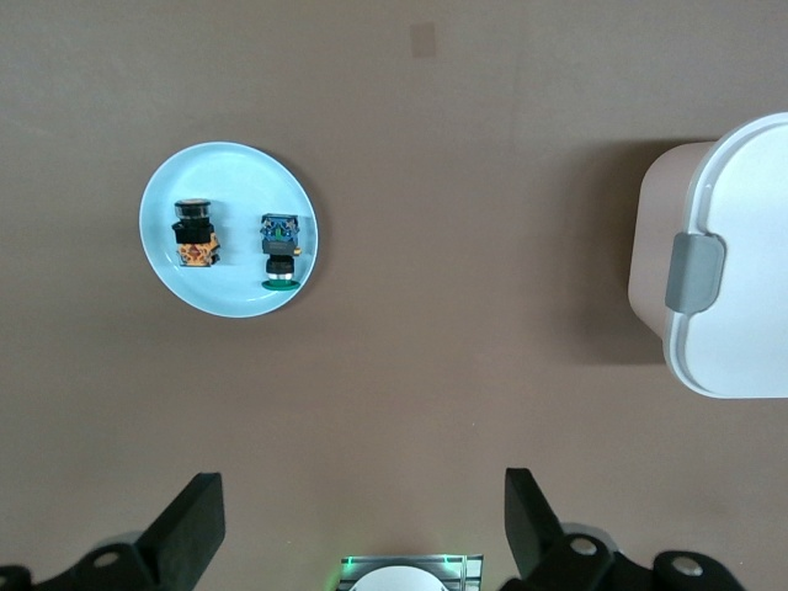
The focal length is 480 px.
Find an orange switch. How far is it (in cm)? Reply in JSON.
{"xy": [195, 235], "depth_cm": 48.6}
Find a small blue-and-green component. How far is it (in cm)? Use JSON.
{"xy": [280, 249], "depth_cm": 49.2}
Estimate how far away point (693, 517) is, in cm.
64.5
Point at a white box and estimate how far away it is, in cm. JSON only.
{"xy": [739, 259], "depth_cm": 36.5}
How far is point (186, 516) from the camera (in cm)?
12.5
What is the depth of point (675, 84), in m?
0.474
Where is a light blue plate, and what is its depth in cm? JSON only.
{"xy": [235, 287], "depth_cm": 53.2}
